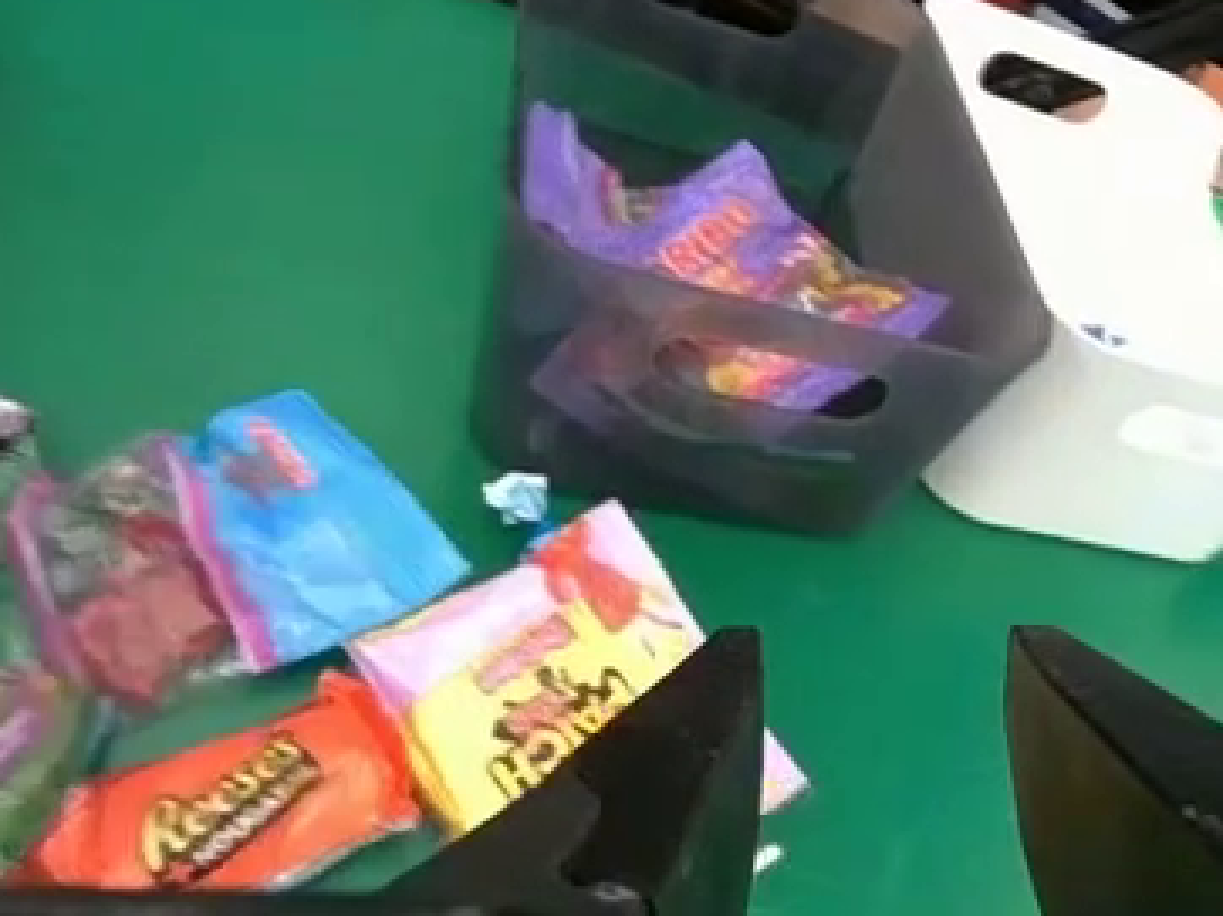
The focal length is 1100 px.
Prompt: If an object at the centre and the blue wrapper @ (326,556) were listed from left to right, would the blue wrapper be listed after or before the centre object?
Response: before

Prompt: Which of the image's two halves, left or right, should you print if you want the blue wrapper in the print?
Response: left

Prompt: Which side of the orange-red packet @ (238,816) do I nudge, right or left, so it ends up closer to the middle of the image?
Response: left

